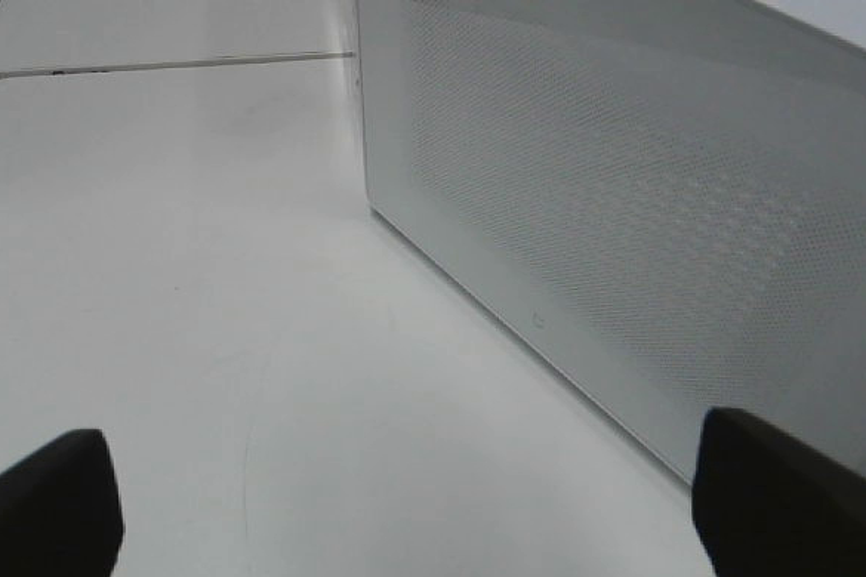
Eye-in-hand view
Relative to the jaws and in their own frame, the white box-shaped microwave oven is ten centimetres to the right, two centimetres up and twenty-one centimetres forward.
